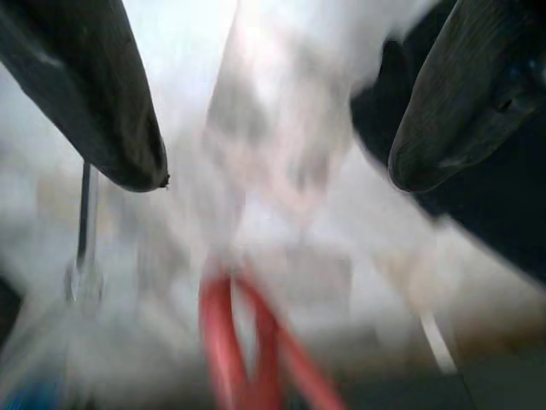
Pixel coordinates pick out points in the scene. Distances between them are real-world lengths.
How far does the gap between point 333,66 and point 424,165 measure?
0.639 m

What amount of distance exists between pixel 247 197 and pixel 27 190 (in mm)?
558

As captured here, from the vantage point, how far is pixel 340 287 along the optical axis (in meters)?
0.971

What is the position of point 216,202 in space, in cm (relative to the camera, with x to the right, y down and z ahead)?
(-14.4, -1.8, 84.6)

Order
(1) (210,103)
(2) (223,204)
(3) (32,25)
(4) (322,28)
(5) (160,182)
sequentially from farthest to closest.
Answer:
(2) (223,204), (1) (210,103), (4) (322,28), (5) (160,182), (3) (32,25)

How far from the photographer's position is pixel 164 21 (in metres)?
0.633

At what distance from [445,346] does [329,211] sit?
19.12 inches

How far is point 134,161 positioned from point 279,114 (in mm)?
669

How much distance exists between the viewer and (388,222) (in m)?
0.853

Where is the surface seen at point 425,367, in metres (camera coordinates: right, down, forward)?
(0.373, 0.389, 0.834)

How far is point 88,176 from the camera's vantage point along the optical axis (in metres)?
0.665

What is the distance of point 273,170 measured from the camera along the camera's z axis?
2.600 ft

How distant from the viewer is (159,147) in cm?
8.8

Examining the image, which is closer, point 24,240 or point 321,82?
point 321,82

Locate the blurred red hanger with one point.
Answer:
[225,342]

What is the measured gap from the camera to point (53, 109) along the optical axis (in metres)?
0.065

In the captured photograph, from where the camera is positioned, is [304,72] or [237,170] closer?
[304,72]

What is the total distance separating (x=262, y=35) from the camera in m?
0.637
